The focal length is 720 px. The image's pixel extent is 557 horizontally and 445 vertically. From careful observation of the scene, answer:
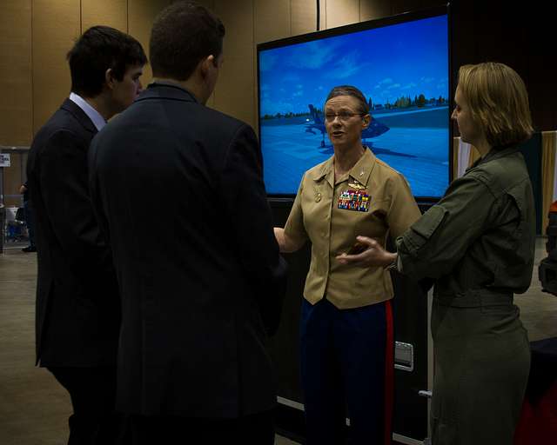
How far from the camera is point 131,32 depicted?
37.7 ft

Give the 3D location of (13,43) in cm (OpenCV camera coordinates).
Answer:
(-397, -269, 1074)

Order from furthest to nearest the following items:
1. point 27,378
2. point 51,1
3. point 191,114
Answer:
1. point 51,1
2. point 27,378
3. point 191,114

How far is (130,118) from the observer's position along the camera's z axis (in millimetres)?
1391

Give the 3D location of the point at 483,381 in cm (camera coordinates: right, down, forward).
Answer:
(51, 39, 178)

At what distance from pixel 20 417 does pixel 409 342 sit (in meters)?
2.19

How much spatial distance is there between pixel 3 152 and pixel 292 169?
742cm

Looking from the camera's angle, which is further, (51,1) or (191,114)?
(51,1)

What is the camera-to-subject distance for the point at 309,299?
8.41 ft

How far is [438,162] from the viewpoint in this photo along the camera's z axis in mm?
4250

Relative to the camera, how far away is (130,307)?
1396 millimetres

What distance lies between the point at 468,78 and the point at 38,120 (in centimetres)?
1026

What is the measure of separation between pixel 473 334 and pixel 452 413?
0.69 feet

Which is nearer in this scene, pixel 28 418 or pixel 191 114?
pixel 191 114

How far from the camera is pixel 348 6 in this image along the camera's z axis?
12.7 meters

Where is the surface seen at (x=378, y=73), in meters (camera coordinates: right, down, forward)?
(0.68, -1.01, 4.88)

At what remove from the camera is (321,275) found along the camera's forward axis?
2539 mm

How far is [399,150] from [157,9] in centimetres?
817

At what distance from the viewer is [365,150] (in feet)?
8.65

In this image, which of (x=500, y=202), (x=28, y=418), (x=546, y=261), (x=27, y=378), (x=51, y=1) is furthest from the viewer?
(x=51, y=1)

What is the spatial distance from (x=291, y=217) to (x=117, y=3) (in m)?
9.58

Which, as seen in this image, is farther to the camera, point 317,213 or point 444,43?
point 444,43

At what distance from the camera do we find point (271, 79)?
5.57m
